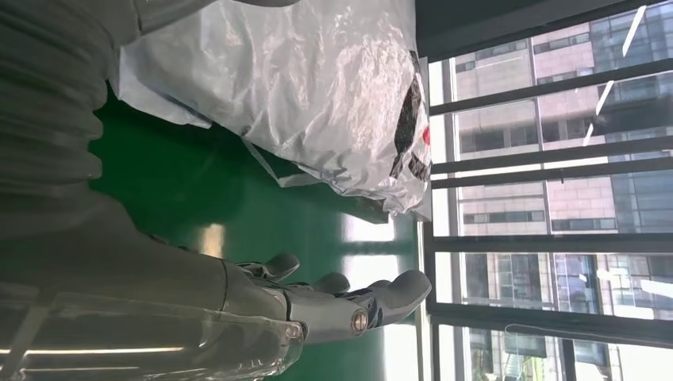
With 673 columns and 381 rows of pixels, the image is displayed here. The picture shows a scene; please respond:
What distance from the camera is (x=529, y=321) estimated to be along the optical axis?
7.029 ft

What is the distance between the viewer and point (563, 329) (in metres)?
2.06

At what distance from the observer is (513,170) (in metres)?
2.24

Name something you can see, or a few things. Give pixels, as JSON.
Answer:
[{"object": "package", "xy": [302, 86]}]

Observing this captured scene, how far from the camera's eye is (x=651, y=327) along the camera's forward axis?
187.6 cm

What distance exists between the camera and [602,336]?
6.427 feet

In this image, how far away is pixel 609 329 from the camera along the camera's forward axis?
196.7cm
